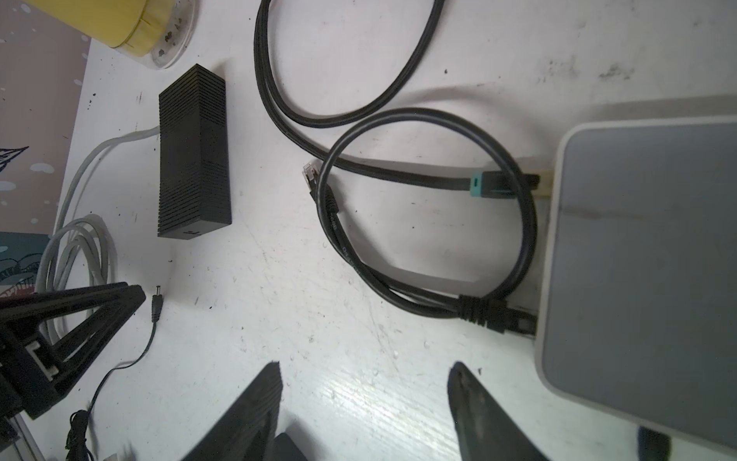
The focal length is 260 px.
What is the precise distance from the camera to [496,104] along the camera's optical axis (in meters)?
0.143

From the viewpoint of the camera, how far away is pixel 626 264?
0.098 m

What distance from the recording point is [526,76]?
5.43 inches

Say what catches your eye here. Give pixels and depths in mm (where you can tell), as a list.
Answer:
- black network cable [397,117]
- plug [157,304]: 270 mm
- grey-white router [640,259]: 96 mm

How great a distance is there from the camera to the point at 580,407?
11.7 centimetres

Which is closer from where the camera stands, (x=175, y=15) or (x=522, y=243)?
(x=522, y=243)

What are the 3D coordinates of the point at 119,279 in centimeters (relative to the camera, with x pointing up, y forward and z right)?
(-5.6, 32.0, -30.6)

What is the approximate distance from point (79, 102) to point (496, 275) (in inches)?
29.68

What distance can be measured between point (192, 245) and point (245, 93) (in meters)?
0.147

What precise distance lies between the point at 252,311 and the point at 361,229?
11.5 centimetres

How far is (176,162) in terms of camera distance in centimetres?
23.7

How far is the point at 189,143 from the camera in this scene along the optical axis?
0.230 m

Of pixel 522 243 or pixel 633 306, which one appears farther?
pixel 522 243

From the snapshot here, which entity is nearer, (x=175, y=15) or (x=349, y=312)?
(x=349, y=312)

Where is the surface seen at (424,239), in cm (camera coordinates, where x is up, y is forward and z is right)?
(-0.5, 15.5, 3.3)

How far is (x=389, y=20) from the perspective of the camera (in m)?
0.179

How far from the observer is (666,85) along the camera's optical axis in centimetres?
11.3

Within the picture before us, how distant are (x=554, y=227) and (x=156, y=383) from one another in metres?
0.361
